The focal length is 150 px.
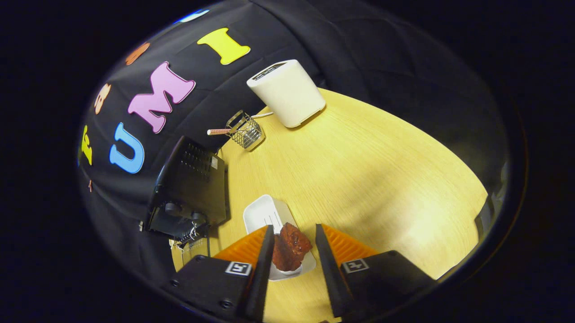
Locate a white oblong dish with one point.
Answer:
[263, 213]

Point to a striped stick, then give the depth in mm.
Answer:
(218, 132), 332 mm

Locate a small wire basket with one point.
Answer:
(245, 130)

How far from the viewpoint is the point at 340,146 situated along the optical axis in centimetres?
23.7

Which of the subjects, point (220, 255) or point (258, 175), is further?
point (258, 175)

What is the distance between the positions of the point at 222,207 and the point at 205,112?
1.834 feet

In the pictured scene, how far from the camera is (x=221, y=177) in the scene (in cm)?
38.4

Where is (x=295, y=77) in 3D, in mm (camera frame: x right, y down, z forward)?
(8, -214, 250)

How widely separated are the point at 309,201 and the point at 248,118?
34.2cm

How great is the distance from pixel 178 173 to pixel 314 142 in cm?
29.9

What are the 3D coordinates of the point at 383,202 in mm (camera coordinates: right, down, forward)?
(113, 50, 152)

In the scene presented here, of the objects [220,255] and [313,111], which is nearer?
[220,255]

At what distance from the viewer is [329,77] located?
27.37 inches

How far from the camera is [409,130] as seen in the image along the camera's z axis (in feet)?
0.558

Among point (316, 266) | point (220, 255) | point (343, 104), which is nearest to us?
point (220, 255)

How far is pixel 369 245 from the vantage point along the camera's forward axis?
131mm

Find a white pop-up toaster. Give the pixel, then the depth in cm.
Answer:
[288,92], 26.9 cm

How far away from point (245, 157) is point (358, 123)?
308 millimetres

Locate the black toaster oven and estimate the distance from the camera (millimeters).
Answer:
(191,188), 260 millimeters

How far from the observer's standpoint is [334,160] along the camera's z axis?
0.755ft

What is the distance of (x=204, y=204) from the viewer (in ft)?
0.867

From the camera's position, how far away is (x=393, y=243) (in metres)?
0.114
